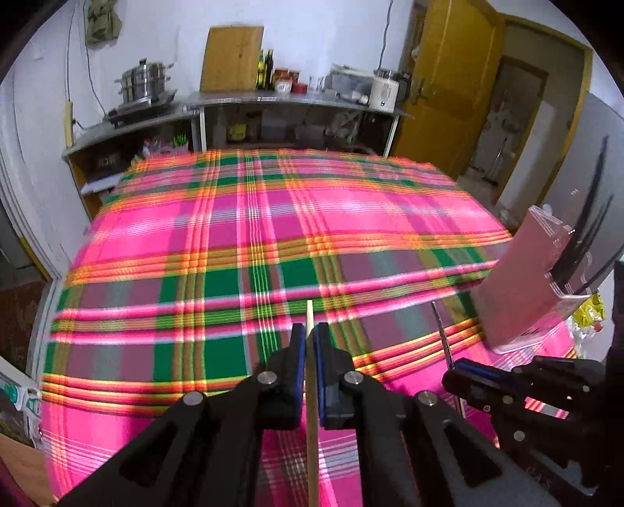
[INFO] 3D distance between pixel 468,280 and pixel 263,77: 141.7 cm
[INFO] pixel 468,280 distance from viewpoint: 27.1 cm
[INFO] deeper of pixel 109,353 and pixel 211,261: pixel 211,261
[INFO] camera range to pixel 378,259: 26.7 cm
